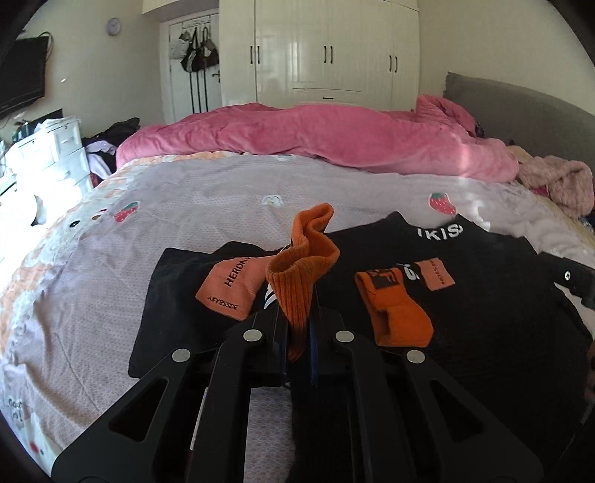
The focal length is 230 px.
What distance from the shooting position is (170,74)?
220.3 cm

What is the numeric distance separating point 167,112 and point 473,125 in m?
3.483

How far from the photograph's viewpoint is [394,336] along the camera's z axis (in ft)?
0.523

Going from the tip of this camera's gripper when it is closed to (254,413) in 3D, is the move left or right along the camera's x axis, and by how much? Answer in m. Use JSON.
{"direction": "left", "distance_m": 0.028}

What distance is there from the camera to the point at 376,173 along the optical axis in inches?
18.59

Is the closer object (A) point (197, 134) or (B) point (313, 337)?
(B) point (313, 337)

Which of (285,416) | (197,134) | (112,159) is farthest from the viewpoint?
(112,159)

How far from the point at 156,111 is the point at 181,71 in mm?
668

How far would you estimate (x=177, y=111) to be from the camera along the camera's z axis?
8.470 feet

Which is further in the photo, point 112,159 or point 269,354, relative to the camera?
point 112,159

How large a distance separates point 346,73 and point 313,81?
0.406 meters

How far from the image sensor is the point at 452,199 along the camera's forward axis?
1.241 feet

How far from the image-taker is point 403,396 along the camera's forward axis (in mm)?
56

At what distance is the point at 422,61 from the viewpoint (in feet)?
6.176

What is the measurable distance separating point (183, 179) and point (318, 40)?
97.44 inches

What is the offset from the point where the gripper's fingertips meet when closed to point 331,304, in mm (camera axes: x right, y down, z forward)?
(30, 25, 62)

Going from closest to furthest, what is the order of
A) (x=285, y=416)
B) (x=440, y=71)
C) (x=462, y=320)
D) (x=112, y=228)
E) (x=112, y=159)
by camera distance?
(x=285, y=416), (x=462, y=320), (x=112, y=228), (x=112, y=159), (x=440, y=71)

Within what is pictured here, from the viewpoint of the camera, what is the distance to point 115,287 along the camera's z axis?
201 millimetres

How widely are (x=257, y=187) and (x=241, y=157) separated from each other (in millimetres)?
162

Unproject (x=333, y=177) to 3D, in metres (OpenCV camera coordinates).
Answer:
(0.072, -0.118, 0.437)

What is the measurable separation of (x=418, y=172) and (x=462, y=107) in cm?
169.2

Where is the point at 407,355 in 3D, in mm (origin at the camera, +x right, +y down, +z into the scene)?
(39, 41, 65)

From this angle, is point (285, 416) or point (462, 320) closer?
point (285, 416)

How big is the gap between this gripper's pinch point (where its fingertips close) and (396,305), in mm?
108

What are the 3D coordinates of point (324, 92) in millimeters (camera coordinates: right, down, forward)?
(306, -1618, 2189)

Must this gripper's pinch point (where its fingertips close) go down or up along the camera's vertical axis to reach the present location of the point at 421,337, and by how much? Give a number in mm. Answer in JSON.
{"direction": "down", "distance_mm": 49}

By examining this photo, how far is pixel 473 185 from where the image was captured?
0.437 meters
